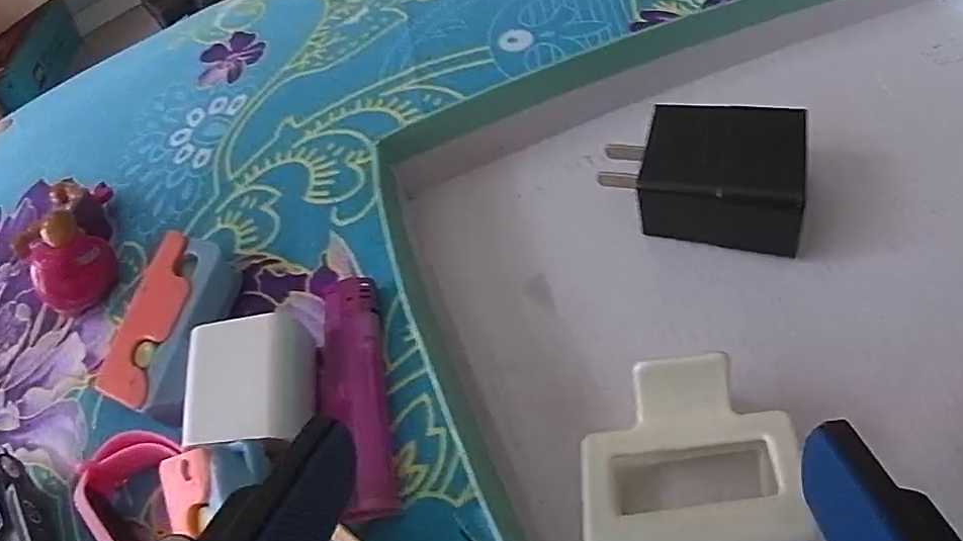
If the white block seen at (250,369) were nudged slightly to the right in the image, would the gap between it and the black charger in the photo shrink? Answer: yes
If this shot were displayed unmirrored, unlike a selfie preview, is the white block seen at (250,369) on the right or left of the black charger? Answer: left
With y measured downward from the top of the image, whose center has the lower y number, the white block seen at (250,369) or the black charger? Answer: the black charger
